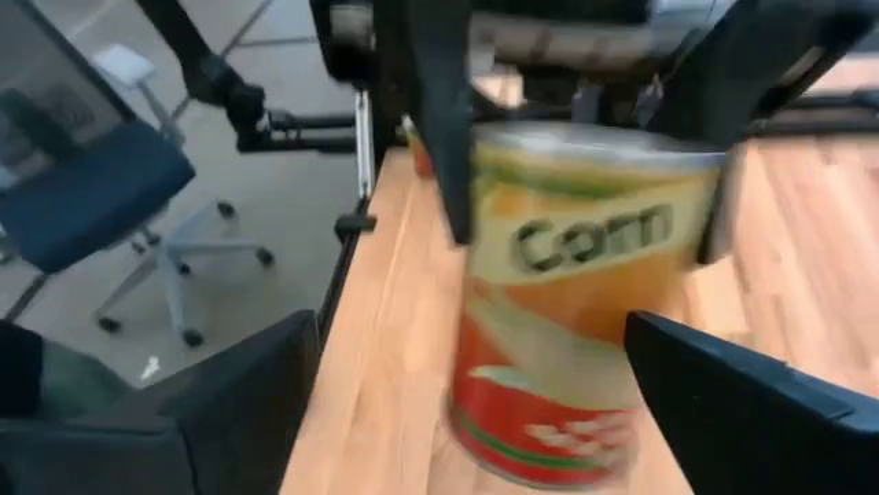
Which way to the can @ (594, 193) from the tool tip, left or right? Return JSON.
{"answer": "right"}

